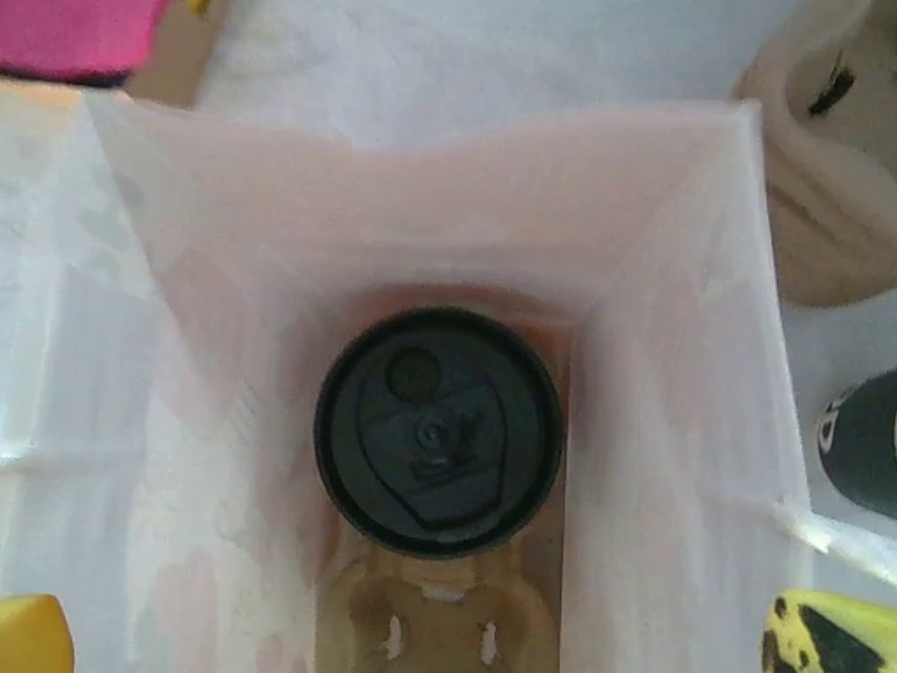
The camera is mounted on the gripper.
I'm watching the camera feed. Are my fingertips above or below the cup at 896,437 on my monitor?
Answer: Below
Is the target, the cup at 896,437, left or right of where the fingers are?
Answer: Right
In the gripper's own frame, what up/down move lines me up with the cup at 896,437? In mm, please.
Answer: Down: 62 millimeters
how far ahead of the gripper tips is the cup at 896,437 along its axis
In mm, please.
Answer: ~149 millimeters
